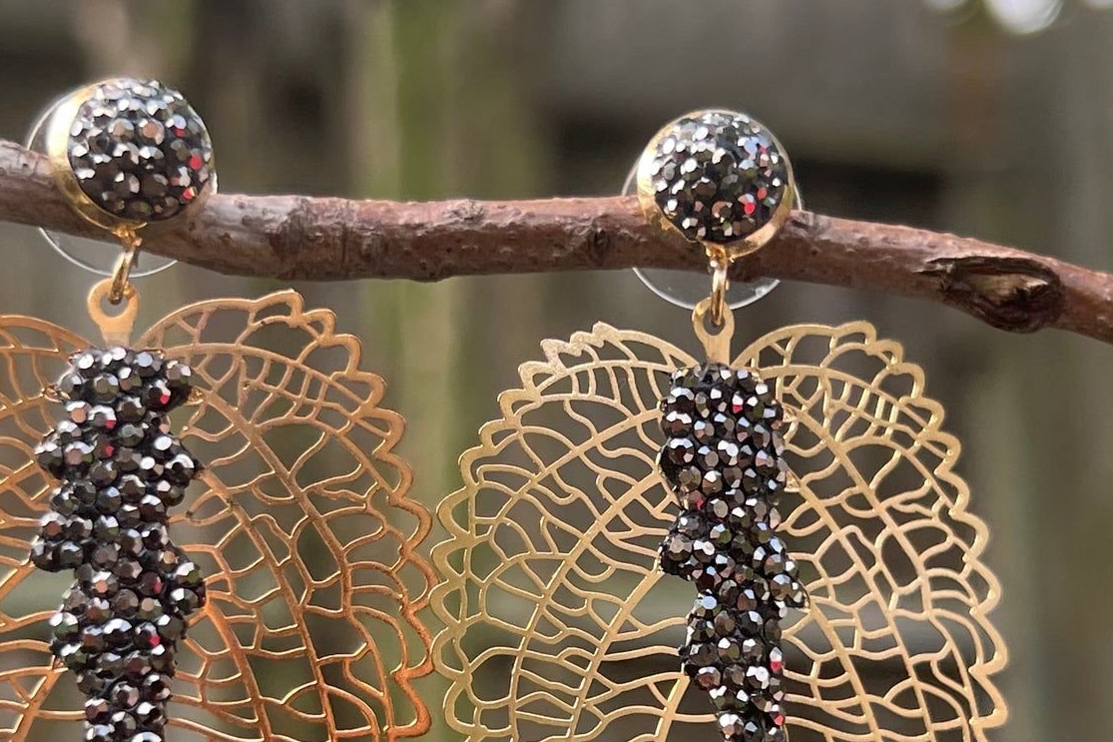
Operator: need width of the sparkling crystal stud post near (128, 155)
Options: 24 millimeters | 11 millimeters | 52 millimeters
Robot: 11 millimeters
